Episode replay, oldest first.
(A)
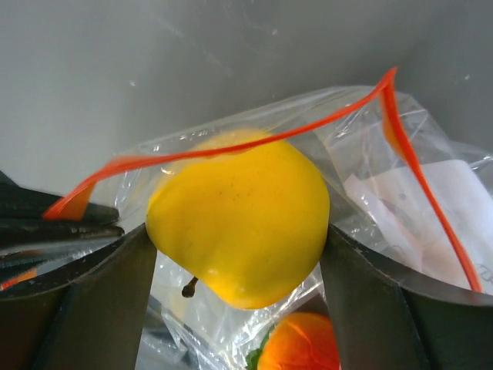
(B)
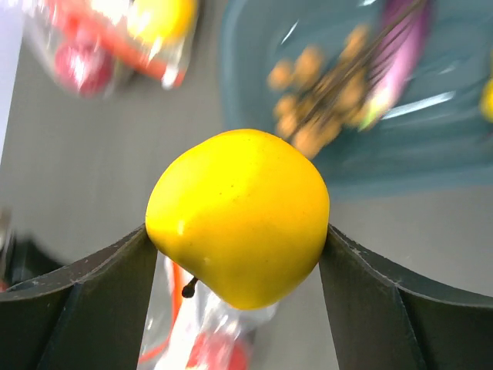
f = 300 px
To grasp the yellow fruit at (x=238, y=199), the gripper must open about 0.071 m.
